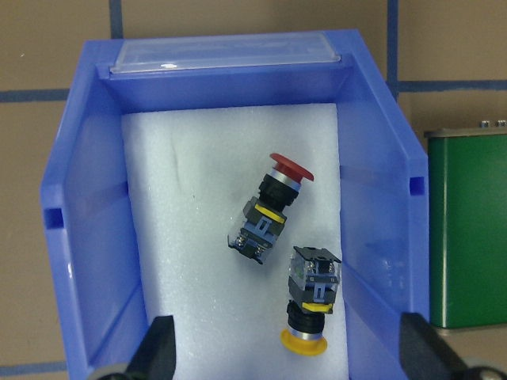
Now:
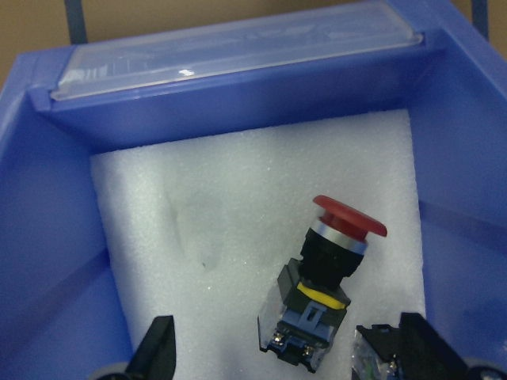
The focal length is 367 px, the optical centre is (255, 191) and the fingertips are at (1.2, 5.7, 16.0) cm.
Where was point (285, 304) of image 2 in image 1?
[246, 217]
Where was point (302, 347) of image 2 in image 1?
[255, 247]
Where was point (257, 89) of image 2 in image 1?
[239, 80]
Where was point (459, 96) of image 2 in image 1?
[361, 97]
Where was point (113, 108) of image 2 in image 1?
[147, 82]
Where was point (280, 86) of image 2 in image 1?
[253, 79]
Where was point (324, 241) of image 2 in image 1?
[274, 180]
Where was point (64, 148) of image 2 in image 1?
[109, 107]
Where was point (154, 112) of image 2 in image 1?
[172, 88]
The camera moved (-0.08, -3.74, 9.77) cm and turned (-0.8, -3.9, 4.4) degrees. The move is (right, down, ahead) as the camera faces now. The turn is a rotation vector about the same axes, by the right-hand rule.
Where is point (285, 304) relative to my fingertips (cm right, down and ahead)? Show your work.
Match in image 1: (246, 217)
Lens distortion: small
With the camera's turn undone = (246, 217) rotated by (0.8, 3.9, -4.4) degrees = (273, 212)
Parallax in y = 212 - 304 = -92 px
Pixels from centre = 212 - 191 = 21 px
Depth = (focal length × move down - pixels from centre × move ahead) / parallax = (367 × (-3.74) - 21 × 9.77) / (-92) = (-1372.58 - 205.17) / (-92) = -1577.75 / (-92) = 17.1 cm
Right of the camera = (x - centre x) × depth / focal length = (285 - 255) × 17.1 / 367 = 1.4 cm
Down from the camera = (y - centre y) × depth / focal length = (304 - 191) × 17.1 / 367 = 5.3 cm
Offset = (right, down, depth) - fingertips = (1.4, 5.3, 17.1) - (1.2, 5.7, 16.0) = (0.2, -0.4, 1.1) cm
Between the fingers? maybe
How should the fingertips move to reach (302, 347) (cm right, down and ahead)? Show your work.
Match in image 1: (255, 247)
Lens distortion: small
With the camera's turn undone = (255, 247) rotated by (0.8, 3.9, -4.4) degrees = (284, 241)
Parallax in y = 241 - 347 = -106 px
Pixels from centre = 241 - 191 = 50 px
Depth = (focal length × move down - pixels from centre × move ahead) / parallax = (367 × (-3.74) - 50 × 9.77) / (-106) = (-1372.58 - 488.5) / (-106) = -1861.08 / (-106) = 17.6 cm
Right of the camera = (x - centre x) × depth / focal length = (302 - 255) × 17.6 / 367 = 2.3 cm
Down from the camera = (y - centre y) × depth / focal length = (347 - 191) × 17.6 / 367 = 7.5 cm
Offset = (right, down, depth) - fingertips = (2.3, 7.5, 17.6) - (1.2, 5.7, 16.0) = (1.1, 1.8, 1.6) cm
Between the fingers? no
